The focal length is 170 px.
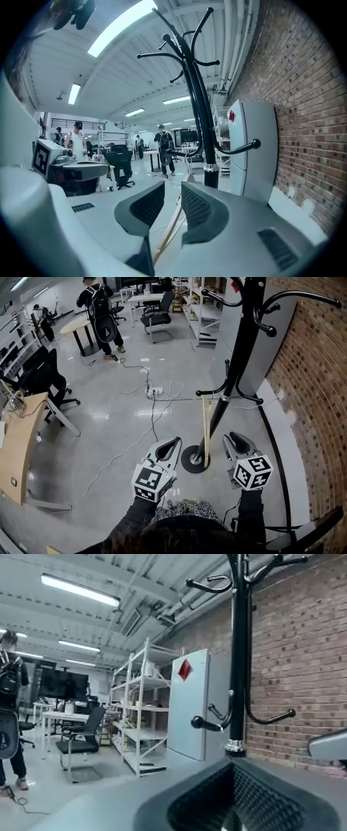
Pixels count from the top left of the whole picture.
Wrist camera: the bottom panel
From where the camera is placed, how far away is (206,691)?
4.082 ft

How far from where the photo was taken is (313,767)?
91.5cm

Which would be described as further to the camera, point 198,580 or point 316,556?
point 198,580

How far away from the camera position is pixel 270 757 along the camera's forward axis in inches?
49.38

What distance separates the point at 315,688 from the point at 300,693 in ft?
0.412

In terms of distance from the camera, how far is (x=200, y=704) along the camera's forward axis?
1.240 m

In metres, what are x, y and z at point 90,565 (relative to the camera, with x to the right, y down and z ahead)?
(-1.223, -1.609, 1.949)

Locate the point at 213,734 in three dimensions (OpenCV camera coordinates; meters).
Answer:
(0.291, 0.326, 1.260)

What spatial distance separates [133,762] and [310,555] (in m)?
3.435

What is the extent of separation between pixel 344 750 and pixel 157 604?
3.440m

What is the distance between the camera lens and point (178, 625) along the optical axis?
318.1 cm

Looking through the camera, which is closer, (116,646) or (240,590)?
(240,590)

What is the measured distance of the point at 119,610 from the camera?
270.8cm

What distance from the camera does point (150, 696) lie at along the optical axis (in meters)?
3.811

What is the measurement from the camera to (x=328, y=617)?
0.857 metres

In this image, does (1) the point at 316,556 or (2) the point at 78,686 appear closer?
(1) the point at 316,556

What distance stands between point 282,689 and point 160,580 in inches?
94.65
